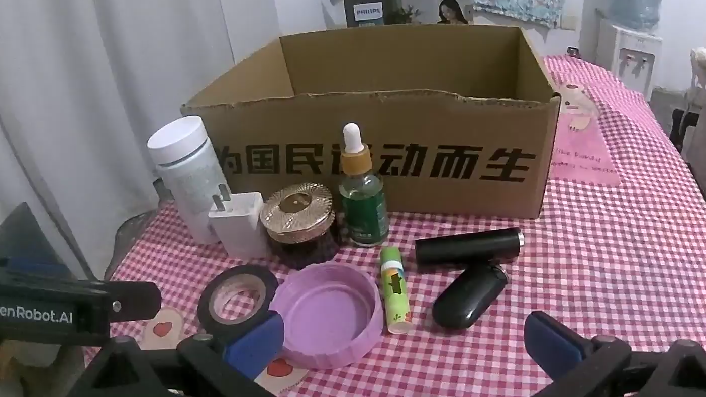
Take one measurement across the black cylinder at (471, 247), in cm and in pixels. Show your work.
Physical size ≈ 7.5 cm
Edges: (415, 254), (520, 242)
Size in pixels = sqrt((520 - 415)^2 + (254 - 242)^2) = 106 px
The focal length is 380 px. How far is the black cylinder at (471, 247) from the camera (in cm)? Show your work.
Distance from the camera = focal length * physical size / size in pixels = 380 * 7.5 / 106 = 26.9 cm
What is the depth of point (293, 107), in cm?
25.8
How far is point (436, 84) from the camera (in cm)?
44.2
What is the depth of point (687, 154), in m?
0.69
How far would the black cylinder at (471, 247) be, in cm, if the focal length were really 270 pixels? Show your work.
Distance from the camera = focal length * physical size / size in pixels = 270 * 7.5 / 106 = 19.1 cm
